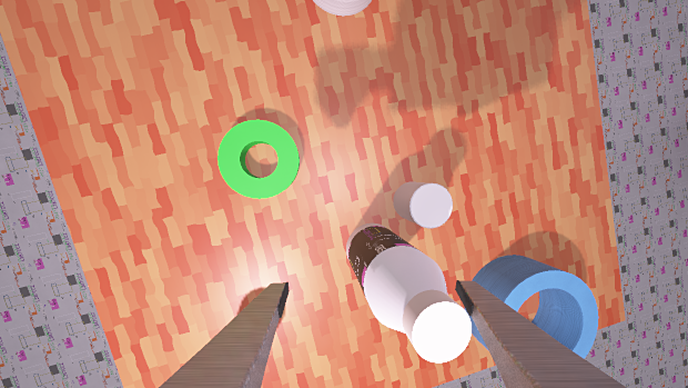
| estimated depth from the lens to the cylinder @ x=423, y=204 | 22.0 centimetres |
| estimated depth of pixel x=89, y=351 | 99.4 centimetres |
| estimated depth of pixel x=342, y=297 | 26.4 centimetres |
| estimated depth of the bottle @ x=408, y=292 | 13.9 centimetres |
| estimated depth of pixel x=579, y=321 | 25.1 centimetres |
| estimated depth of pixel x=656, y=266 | 132.2 centimetres |
